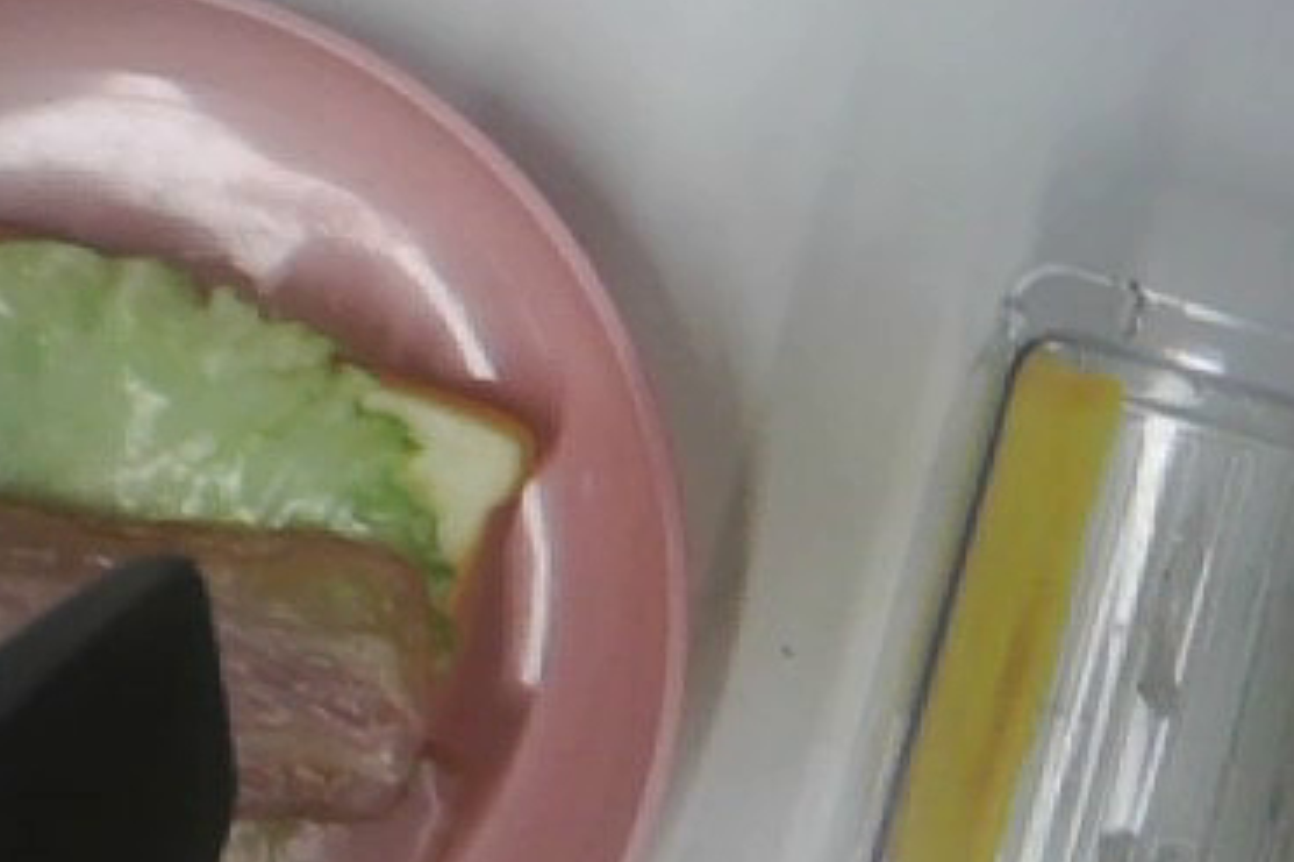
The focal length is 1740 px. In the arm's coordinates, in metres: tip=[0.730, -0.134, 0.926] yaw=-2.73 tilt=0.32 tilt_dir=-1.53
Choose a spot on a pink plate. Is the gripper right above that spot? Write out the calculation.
Pink plate: at (130, 106)
Where the gripper would land: (693, 303)
Error right in the image ≈ -0.094 m
Error up in the image ≈ 0.035 m
Image right, in the arm's axes = (cos(yaw), sin(yaw)) = (cos(-2.73), sin(-2.73)) = (-0.916, -0.400)
Image up, in the arm's axes = (-sin(yaw), cos(yaw)) = (0.400, -0.916)
Move = error right × image right + error up × image up = -0.094 × (-0.916, -0.400) + 0.035 × (0.400, -0.916) = (0.100, 0.006) m
New position = tip + move = (0.730, -0.134) + (0.100, 0.006) = (0.830, -0.128) m
Distance to move = √(0.100² + 0.006²) = 0.100 m
Lined up (within 0.02 m)? 0.100 ≥ 0.02, so no
